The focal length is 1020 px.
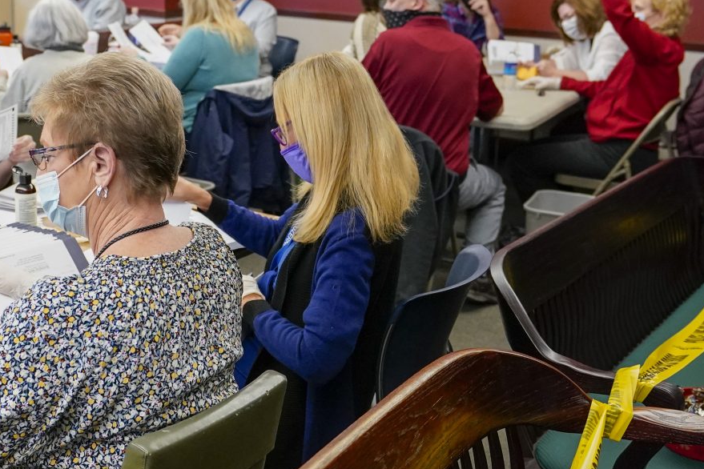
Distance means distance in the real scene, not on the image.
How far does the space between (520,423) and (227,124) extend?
101 inches

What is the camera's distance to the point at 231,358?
1.54m

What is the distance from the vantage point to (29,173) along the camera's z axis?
9.50ft

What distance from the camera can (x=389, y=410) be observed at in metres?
1.23

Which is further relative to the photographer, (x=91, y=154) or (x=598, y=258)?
(x=598, y=258)

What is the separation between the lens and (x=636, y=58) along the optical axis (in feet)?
15.4

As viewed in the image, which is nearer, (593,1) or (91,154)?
(91,154)

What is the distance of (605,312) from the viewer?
2478 mm

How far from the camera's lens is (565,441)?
2.04 meters

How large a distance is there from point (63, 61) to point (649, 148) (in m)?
2.66

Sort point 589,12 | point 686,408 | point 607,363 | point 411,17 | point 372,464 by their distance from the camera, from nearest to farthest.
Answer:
point 372,464 → point 686,408 → point 607,363 → point 411,17 → point 589,12

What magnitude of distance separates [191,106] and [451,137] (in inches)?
47.2

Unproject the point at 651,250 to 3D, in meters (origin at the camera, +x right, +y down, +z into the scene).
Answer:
(0.79, 0.04, 2.81)

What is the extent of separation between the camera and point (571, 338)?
7.52 ft

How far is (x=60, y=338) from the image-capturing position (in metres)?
1.30

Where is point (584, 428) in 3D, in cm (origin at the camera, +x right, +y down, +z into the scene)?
(35, 29, 159)

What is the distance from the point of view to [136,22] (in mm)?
6970

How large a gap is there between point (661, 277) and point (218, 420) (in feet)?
6.18

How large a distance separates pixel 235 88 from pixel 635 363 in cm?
207

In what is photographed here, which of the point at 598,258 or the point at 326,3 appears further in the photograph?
the point at 326,3

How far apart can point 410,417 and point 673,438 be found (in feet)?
1.70

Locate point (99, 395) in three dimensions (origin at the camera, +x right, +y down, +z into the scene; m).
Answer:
(-0.34, 0.21, 1.34)

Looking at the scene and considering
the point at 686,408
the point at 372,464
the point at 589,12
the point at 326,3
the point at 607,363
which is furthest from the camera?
the point at 326,3
